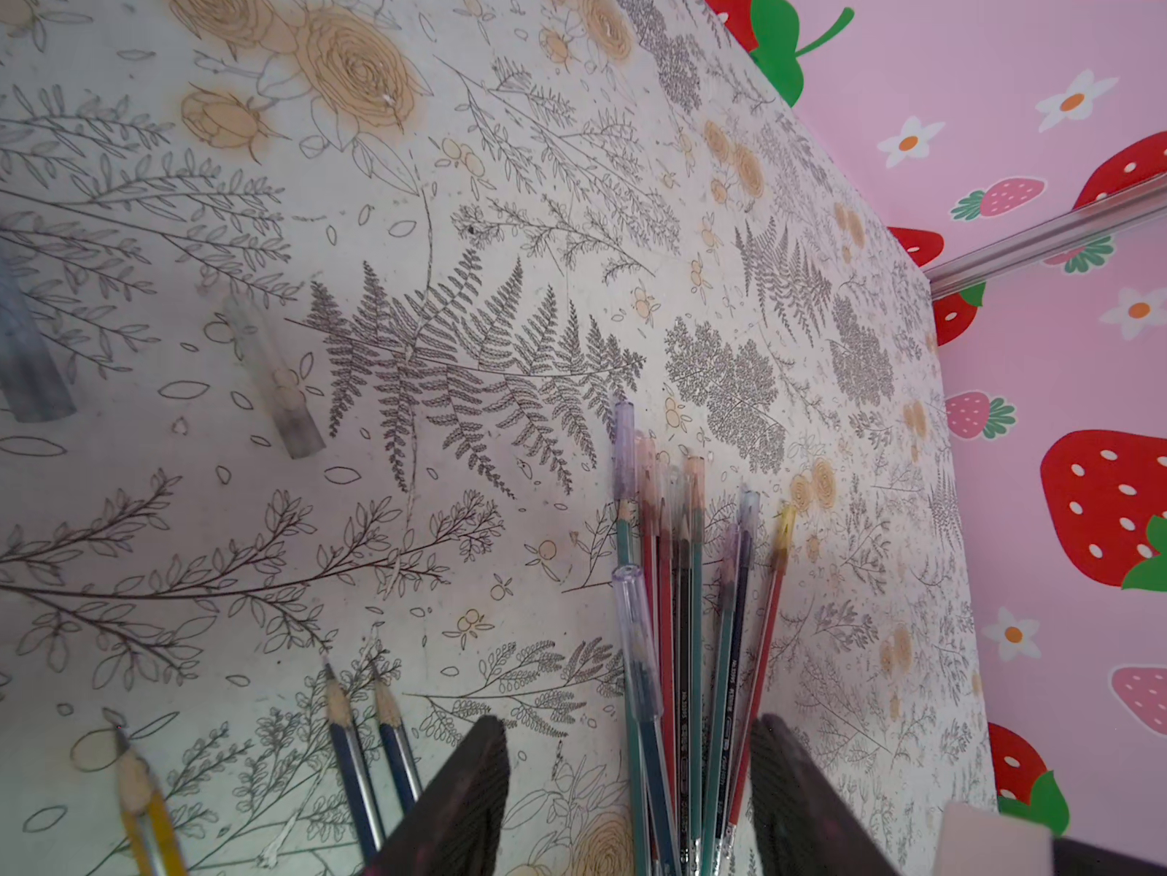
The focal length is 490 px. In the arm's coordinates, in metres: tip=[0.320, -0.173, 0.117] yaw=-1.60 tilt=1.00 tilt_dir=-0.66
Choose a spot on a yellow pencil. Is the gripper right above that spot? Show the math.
Yellow pencil: at (149, 825)
Spot straight below the gripper: (431, 676)
Offset right in the image ≈ -0.066 m
Offset up in the image ≈ -0.027 m
Image right, in the arm's axes = (cos(yaw), sin(yaw)) = (cos(-1.60), sin(-1.60)) = (-0.029, -1.000)
Image up, in the arm's axes = (-sin(yaw), cos(yaw)) = (1.000, -0.029)
Move = offset right · image right + offset up · image up = -0.066 · (-0.029, -1.000) + (-0.027) · (1.000, -0.029) = (-0.025, 0.067) m
Goal = tip + move = (0.320, -0.173) + (-0.025, 0.067) = (0.295, -0.106) m
Length of the move = √((-0.025)² + 0.067²) = 0.072 m
Lined up (within 0.02 m)? 0.072 ≥ 0.02, so no
